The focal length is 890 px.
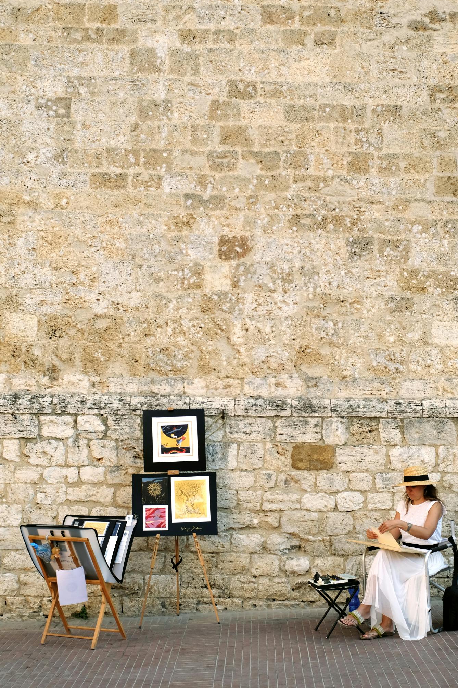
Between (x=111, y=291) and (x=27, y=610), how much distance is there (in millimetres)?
2860

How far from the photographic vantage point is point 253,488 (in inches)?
307

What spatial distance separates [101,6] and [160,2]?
0.52 metres

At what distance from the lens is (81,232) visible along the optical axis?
310 inches

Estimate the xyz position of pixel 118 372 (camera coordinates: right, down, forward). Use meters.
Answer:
(-0.97, 0.25, 7.87)

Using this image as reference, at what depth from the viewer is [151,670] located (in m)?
6.33

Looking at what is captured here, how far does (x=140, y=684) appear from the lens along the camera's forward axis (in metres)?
6.06

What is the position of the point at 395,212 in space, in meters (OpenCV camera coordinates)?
(1.48, -1.17, 7.88)

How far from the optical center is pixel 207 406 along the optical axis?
25.6 ft

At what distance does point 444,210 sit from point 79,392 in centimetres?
362

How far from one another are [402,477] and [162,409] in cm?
219

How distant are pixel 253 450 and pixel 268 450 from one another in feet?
0.42

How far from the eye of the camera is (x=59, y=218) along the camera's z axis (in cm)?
788

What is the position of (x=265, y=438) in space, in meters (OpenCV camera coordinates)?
(0.32, 0.83, 7.80)

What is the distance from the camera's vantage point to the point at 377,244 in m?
7.87

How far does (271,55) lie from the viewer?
7.89 m

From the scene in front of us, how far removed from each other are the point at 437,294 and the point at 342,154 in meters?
1.51

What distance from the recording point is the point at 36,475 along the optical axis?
7.80 meters
